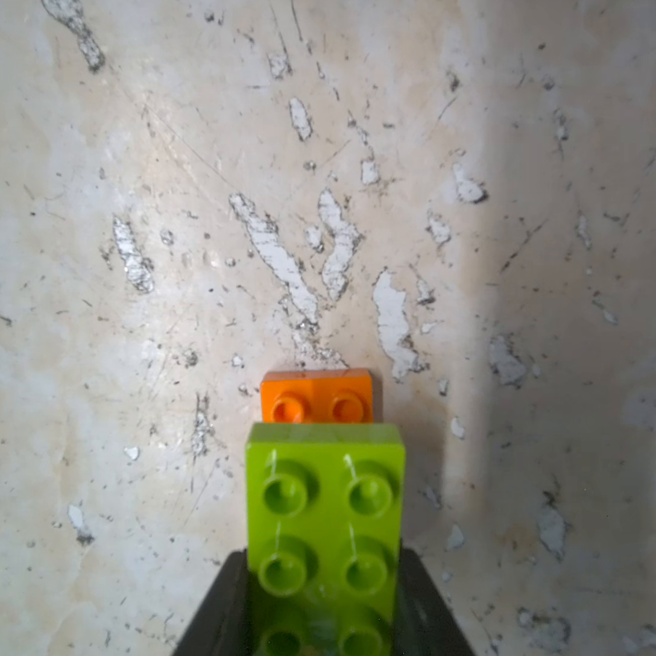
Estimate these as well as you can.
- Which would a tape measure from the camera show a bigger reading for, the long lime green studded brick seen at (x=324, y=489) or the long orange studded brick seen at (x=318, y=397)?
- The long orange studded brick.
- Suppose the long lime green studded brick seen at (x=324, y=489) and the long orange studded brick seen at (x=318, y=397) were shifted, keeping their distances from the camera, so it looked straight through both. Which would be at the back, the long lime green studded brick seen at (x=324, y=489) or the long orange studded brick seen at (x=318, y=397)?
- The long orange studded brick.
